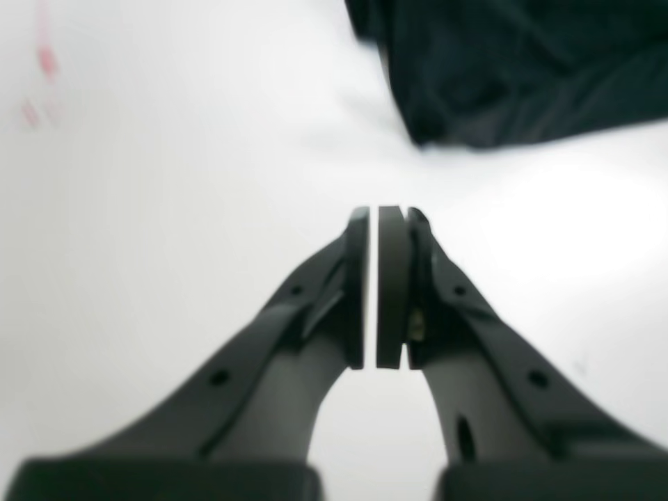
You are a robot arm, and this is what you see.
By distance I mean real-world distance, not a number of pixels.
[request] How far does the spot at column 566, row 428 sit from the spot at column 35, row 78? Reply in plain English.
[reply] The spot at column 566, row 428 lies at a distance from the spot at column 35, row 78 of about 34.4 centimeters.
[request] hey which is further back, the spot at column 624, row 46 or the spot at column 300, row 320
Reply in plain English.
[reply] Between the spot at column 624, row 46 and the spot at column 300, row 320, the one lying at greater depth is the spot at column 624, row 46.
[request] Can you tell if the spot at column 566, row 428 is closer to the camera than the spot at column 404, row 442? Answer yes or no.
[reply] yes
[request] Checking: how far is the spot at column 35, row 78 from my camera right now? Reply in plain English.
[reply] The spot at column 35, row 78 has a depth from the camera of 27.1 centimeters.
